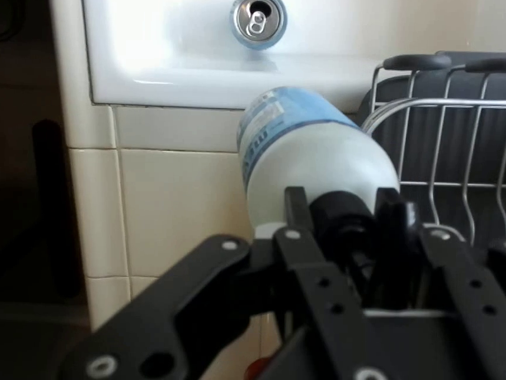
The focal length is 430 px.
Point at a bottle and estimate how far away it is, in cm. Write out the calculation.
Position in the image: (303, 147)
Opposite edges: (242, 170), (372, 139)
Size in pixels = sqrt((372 - 242)^2 + (170 - 139)^2) = 134 px
Actual size ≈ 6.1 cm
Depth = focal length * actual size / size in pixels = 430 * 6.1 / 134 = 19.6 cm
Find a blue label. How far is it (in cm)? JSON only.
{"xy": [290, 107], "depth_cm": 21.8}
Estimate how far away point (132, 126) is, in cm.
43.9
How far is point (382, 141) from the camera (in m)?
0.39
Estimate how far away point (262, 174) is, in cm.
18.8
